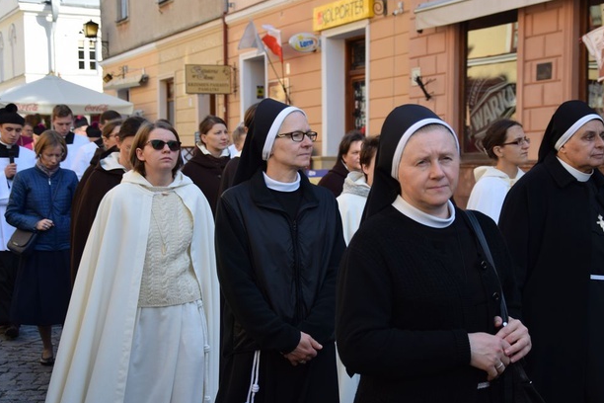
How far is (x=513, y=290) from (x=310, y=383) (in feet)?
4.00

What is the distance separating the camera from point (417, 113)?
8.86ft

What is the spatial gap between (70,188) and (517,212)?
467 cm

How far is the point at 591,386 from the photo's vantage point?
13.1 feet

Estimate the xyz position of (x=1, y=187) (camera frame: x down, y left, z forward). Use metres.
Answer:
(-0.15, 3.10, 8.90)

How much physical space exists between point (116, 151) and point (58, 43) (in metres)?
43.4

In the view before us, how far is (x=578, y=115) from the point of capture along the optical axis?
4.26 metres

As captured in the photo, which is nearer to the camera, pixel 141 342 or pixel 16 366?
pixel 141 342

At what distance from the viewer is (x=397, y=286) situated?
2.64 meters

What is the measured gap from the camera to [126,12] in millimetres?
27000

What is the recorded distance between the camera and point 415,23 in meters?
13.7

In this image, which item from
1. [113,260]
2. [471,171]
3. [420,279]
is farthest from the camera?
[471,171]

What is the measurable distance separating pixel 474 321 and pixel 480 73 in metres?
10.7

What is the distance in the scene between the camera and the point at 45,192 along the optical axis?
7.54 meters

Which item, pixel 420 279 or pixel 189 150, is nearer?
pixel 420 279

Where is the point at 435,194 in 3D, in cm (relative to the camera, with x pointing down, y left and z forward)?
(-2, -41, 263)

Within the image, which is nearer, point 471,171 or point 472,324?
point 472,324

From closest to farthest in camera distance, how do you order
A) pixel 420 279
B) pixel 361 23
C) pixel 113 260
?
pixel 420 279, pixel 113 260, pixel 361 23

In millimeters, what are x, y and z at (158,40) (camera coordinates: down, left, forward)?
(-4536, 4036, 24148)

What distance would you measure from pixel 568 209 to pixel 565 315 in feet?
1.68

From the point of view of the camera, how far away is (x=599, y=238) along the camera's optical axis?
4128 mm

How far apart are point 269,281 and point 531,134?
28.2 feet

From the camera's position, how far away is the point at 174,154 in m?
4.92
